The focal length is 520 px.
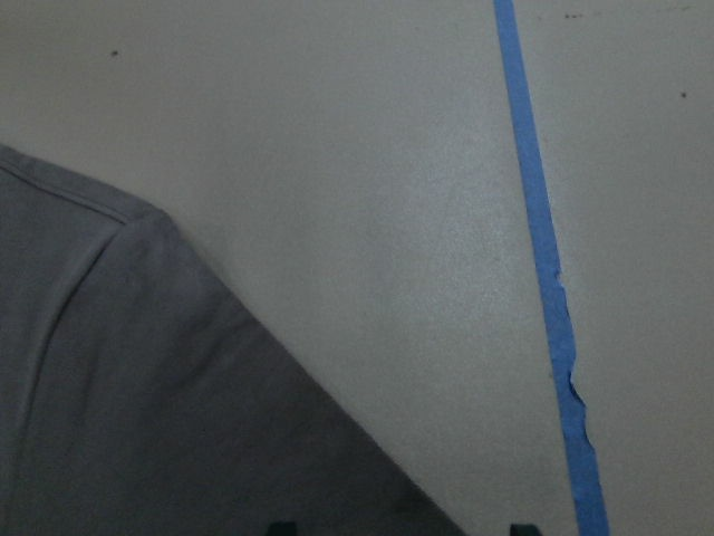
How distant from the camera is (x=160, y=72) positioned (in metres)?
0.281

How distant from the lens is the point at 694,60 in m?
0.254

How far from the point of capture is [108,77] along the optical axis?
0.928ft

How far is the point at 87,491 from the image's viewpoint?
190 millimetres

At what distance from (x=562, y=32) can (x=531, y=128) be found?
67 mm

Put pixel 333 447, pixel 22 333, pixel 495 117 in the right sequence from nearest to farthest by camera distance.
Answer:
pixel 333 447 → pixel 22 333 → pixel 495 117

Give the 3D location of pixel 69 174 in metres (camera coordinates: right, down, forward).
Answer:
(-0.143, -0.045, 0.256)

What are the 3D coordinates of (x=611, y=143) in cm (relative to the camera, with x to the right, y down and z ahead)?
(11.6, -5.6, 23.7)

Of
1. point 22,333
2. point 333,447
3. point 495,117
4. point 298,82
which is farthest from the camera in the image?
point 298,82

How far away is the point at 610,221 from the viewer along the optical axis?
220mm

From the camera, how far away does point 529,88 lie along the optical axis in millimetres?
255

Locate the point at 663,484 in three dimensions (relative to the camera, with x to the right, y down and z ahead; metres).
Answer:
(0.104, 0.074, 0.175)

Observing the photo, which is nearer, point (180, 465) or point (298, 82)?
point (180, 465)

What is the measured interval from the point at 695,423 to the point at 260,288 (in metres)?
0.172

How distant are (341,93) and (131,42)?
131mm

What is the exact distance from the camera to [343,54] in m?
0.276

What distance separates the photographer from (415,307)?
0.210 meters

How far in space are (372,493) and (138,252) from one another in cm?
14.3

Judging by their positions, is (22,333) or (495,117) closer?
(22,333)

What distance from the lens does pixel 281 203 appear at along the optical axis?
0.238m

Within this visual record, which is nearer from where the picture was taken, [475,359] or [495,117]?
[475,359]

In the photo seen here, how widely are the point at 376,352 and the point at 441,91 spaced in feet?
0.453

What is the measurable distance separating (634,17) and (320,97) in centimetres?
17.0
